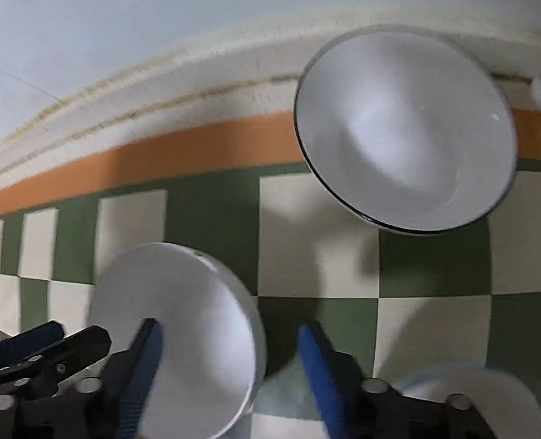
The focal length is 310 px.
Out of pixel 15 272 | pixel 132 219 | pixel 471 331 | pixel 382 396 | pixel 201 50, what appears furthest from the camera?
pixel 15 272

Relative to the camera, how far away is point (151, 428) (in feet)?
0.47

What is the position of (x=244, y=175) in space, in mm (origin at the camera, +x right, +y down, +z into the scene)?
(-17, -29, 205)

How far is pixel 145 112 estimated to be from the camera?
24.1 cm

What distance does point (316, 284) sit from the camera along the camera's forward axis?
178 mm

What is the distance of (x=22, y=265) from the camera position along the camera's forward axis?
0.889 feet

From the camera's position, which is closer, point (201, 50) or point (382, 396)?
point (382, 396)

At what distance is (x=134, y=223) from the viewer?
0.23 m

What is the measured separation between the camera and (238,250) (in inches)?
7.71

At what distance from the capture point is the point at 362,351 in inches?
6.40

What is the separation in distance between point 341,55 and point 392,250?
115 mm

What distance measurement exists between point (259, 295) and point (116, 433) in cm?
13.5

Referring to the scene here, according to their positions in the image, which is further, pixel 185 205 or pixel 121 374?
pixel 185 205

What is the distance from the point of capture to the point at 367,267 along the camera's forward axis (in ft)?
0.56

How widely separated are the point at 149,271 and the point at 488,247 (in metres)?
0.20

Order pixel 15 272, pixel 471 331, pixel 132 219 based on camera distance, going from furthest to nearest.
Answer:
pixel 15 272 → pixel 132 219 → pixel 471 331

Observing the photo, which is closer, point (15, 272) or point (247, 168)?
point (247, 168)

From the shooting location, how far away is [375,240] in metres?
0.17

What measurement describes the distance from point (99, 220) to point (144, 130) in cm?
8.8

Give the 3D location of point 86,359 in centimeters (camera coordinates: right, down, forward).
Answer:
(-10.4, 7.9, 14.0)

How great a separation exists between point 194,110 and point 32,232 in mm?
234

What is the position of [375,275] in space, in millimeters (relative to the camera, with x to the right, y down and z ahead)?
(61, 31, 169)

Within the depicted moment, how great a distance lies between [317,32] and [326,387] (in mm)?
186
